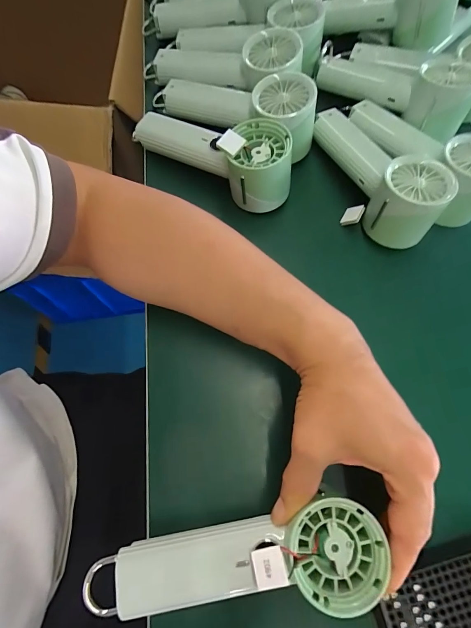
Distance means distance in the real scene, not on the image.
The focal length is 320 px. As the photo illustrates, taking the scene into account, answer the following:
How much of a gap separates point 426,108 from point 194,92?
0.815ft

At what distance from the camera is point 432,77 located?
0.326m

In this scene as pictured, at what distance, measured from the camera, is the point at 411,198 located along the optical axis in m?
0.276

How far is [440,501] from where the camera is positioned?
35.1 cm

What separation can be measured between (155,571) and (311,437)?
0.137 m

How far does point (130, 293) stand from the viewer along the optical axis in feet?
0.918

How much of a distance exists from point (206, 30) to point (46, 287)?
2.448ft

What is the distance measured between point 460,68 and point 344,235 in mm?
196

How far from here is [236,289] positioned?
0.782 ft

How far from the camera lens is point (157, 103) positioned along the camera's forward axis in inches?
14.99

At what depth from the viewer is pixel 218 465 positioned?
0.281 metres

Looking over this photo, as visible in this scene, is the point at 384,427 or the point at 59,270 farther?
the point at 59,270

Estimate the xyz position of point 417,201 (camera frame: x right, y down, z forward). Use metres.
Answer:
(0.154, -0.095, 0.272)

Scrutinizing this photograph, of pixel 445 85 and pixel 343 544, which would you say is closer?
pixel 343 544

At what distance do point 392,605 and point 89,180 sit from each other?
0.393m

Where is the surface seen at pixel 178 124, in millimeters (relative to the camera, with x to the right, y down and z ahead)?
(-61, -205, 349)

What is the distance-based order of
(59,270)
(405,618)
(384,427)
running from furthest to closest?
1. (59,270)
2. (405,618)
3. (384,427)

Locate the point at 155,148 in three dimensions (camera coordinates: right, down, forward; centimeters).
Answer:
(-8.8, -18.1, 35.2)

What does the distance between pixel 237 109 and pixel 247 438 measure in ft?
1.090

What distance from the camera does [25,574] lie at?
277mm

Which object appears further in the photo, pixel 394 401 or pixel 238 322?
pixel 238 322

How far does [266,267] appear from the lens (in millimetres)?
250

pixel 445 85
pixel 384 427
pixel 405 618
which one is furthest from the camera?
pixel 445 85
